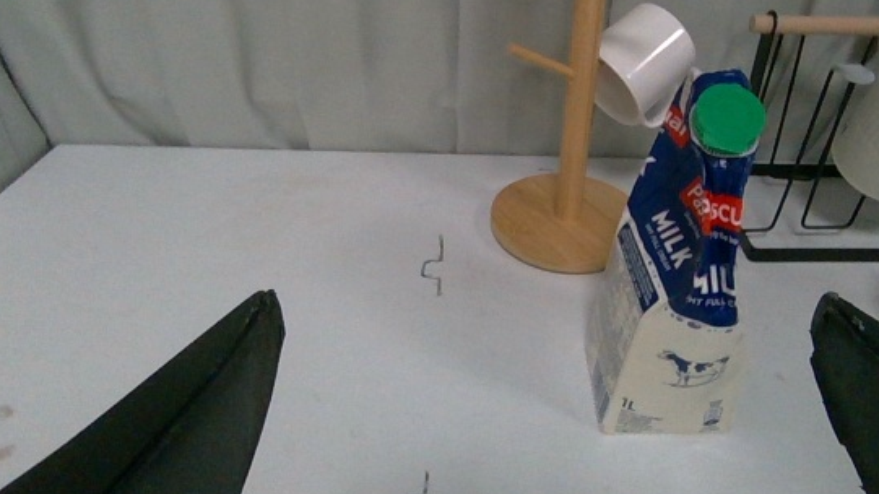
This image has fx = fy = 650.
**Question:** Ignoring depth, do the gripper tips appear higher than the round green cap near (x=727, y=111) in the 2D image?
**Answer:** no

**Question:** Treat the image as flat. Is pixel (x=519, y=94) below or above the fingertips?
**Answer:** above

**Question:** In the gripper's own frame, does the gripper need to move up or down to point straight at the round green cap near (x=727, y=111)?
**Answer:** down

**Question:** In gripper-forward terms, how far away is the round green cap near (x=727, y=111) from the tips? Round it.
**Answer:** around 18 cm

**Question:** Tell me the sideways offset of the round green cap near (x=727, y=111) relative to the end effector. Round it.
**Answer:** right by 10 cm

